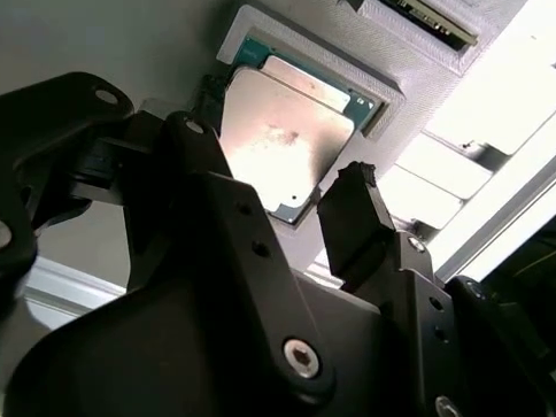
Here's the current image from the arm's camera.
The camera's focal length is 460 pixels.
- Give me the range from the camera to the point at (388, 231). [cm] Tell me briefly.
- I'd estimate 12.9 centimetres.
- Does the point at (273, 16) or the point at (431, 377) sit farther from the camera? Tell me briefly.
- The point at (273, 16) is more distant.
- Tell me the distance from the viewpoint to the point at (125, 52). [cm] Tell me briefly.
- The depth is 14.5 centimetres.
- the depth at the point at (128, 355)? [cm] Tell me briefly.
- Depth: 6.3 centimetres.
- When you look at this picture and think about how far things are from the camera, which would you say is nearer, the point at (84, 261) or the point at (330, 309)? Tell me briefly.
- The nearer one is the point at (330, 309).
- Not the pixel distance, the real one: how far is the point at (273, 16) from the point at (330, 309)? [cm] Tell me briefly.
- Close to 9.3 centimetres.
